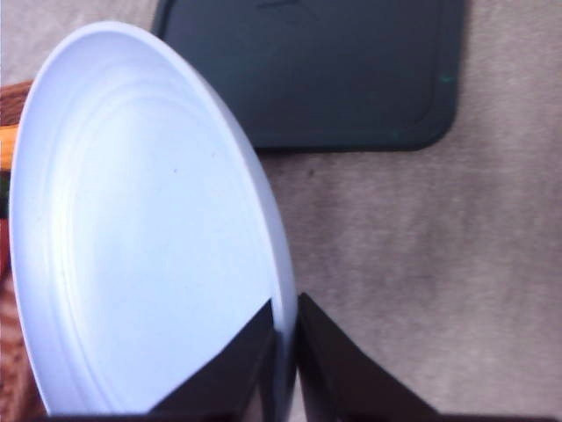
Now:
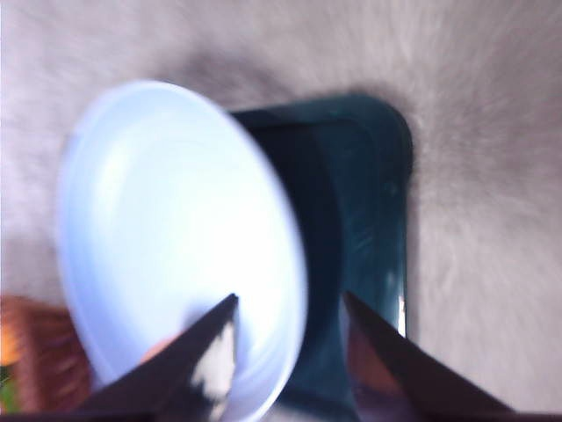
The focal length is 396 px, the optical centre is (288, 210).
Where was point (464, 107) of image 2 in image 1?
out of view
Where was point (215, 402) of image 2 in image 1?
on the gripper
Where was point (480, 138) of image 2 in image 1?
out of view
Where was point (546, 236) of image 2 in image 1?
out of view
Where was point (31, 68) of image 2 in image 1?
out of view
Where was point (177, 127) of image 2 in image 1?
out of view
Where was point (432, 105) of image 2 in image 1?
out of view
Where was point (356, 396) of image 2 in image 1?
on the gripper
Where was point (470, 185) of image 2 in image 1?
out of view
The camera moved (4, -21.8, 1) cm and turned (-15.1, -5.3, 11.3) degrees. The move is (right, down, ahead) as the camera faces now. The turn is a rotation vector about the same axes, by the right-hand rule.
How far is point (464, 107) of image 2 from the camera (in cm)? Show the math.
Match in image 1: out of view, so can't triangulate
Estimated depth: about 15.5 cm
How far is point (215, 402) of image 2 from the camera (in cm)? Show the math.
Match in image 1: it moves with the camera, so can't triangulate
Estimated depth: about 9.4 cm
